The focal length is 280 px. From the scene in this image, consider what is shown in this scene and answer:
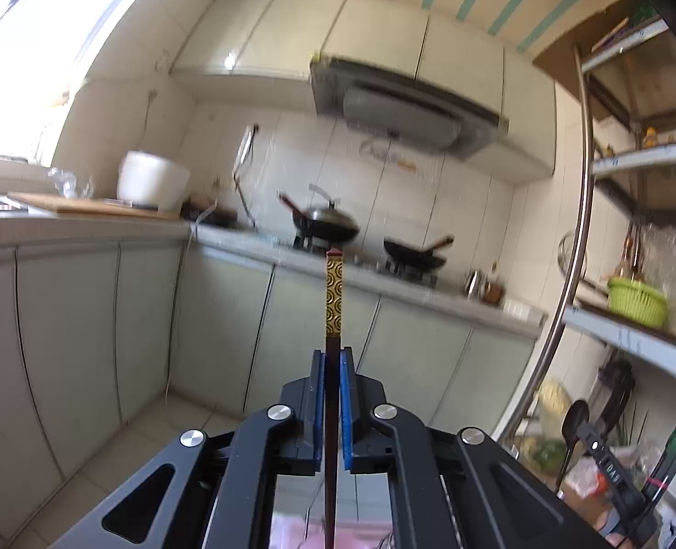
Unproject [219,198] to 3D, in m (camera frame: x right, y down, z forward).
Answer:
(-0.667, -0.434, 1.469)

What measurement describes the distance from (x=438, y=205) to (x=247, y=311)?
1145 mm

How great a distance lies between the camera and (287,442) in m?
0.070

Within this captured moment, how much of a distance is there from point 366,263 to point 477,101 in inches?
40.67

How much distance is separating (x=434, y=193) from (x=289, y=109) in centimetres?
94.0

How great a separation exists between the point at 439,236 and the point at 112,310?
1526mm

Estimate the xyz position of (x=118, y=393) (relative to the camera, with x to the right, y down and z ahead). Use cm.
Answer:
(-72.3, 38.6, 66.6)

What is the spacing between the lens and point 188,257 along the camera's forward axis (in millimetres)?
958

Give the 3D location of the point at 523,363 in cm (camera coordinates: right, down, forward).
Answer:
(82.8, 38.6, 101.9)

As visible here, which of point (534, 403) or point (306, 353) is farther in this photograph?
point (306, 353)

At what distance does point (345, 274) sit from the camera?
0.965 metres

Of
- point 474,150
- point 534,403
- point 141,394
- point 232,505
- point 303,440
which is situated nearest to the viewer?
point 232,505

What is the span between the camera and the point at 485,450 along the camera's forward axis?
0.185ft

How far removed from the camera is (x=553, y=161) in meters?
1.063

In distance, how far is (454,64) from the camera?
3.316ft

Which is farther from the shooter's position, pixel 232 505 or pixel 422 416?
pixel 422 416

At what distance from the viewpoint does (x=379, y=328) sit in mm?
999

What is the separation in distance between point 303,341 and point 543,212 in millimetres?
1312

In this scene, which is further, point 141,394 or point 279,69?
point 279,69

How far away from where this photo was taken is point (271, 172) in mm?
1462

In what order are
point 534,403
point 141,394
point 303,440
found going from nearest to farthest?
point 303,440 → point 534,403 → point 141,394

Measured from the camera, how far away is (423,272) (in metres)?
1.241

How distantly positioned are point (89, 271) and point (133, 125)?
0.921 meters
